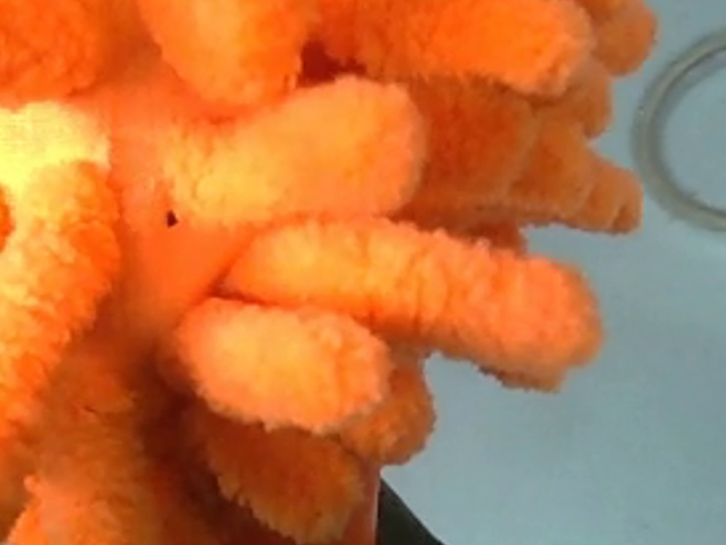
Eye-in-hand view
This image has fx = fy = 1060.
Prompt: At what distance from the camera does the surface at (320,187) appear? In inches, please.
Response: About 2.8 in.

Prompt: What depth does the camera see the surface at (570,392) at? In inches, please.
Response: Approximately 17.3 in.

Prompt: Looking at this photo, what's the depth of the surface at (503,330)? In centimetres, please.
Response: That's 7.9 cm.

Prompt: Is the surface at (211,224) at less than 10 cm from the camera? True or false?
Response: True.

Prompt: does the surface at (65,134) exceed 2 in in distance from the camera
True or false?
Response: True.

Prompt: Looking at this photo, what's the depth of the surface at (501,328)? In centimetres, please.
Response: 7.9 cm, roughly.

